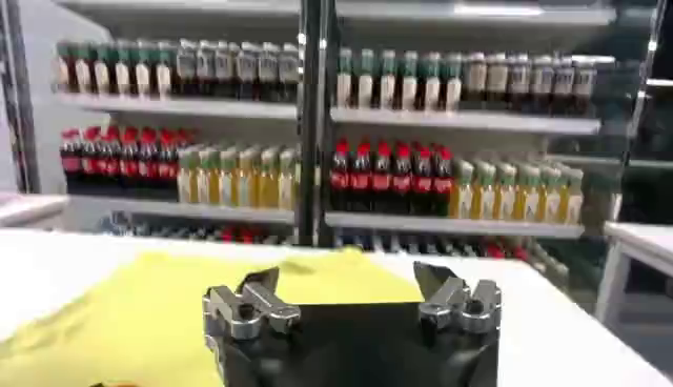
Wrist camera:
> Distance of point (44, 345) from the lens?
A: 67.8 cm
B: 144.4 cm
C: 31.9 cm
C
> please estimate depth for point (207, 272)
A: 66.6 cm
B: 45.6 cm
B
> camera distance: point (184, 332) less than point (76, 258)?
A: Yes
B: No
A
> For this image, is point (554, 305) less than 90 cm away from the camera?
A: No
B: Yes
B
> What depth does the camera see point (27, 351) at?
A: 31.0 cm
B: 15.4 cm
A
